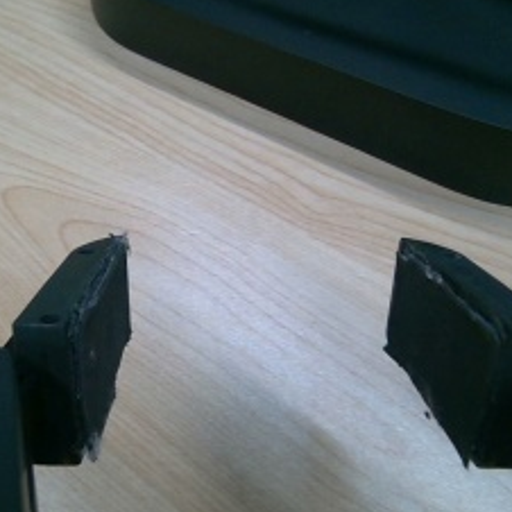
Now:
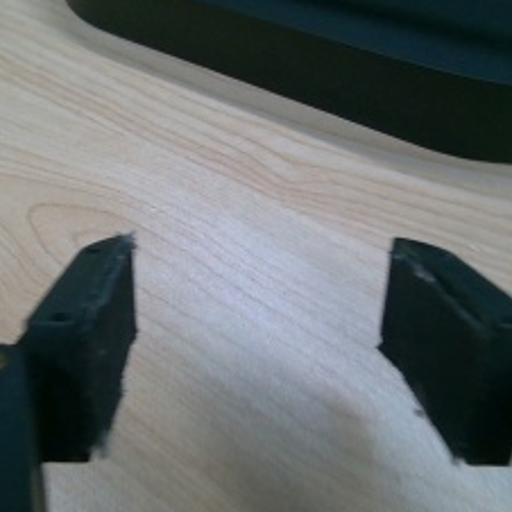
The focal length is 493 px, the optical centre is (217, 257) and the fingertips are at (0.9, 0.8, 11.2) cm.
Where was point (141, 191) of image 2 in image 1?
[172, 213]
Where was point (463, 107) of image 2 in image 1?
[488, 153]
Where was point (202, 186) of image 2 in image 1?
[232, 213]
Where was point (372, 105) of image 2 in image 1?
[400, 145]
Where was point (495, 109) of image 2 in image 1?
out of view
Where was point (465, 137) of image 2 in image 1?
[487, 180]
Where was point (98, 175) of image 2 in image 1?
[130, 195]
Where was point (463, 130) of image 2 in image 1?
[486, 174]
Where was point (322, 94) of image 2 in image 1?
[351, 130]
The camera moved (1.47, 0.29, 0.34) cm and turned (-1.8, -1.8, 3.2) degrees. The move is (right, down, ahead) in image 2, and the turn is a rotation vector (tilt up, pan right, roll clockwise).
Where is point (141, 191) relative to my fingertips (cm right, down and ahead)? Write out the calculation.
In image 1: (172, 213)
Lens distortion: small
With the camera's turn undone = (172, 213) rotated by (1.8, 1.8, -3.2) degrees = (185, 200)
Disparity in x = 185 − 141 = 44 px
Pixels from centre = 185 − 217 = -32 px
Depth = (focal length × move right − pixels from centre × move ahead) ÷ disparity = (493 × 1.47 − (-32) × 0.34) ÷ 44 = (724.71 − (-10.88)) ÷ 44 = 735.59 ÷ 44 = 16.7 cm
Right of the camera = (x − centre x) × depth ÷ focal length = (141 − 217) × 16.7 ÷ 493 = -2.6 cm
Down from the camera = (y − centre y) × depth ÷ focal length = (191 − 257) × 16.7 ÷ 493 = -2.2 cm
From the fingertips = (right, down, depth) − fingertips = (-2.6, -2.2, 16.7) − (0.9, 0.8, 11.2) = (-3.5, -3.0, 5.5) cm
Between the fingers? no
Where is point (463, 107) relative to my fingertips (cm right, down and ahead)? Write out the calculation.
In image 1: (488, 153)
Lens distortion: small
With the camera's turn undone = (488, 153) rotated by (1.8, 1.8, -3.2) degrees = (504, 119)
Disparity in x = 504 − 463 = 41 px
Pixels from centre = 504 − 217 = 287 px
Depth = (focal length × move right − pixels from centre × move ahead) ÷ disparity = (493 × 1.47 − 287 × 0.34) ÷ 41 = (724.71 − 97.58) ÷ 41 = 627.13 ÷ 41 = 15.3 cm
Right of the camera = (x − centre x) × depth ÷ focal length = (463 − 217) × 15.3 ÷ 493 = 7.6 cm
Down from the camera = (y − centre y) × depth ÷ focal length = (107 − 257) × 15.3 ÷ 493 = -4.7 cm
From the fingertips = (right, down, depth) − fingertips = (7.6, -4.7, 15.3) − (0.9, 0.8, 11.2) = (6.7, -5.5, 4.1) cm
Between the fingers? no
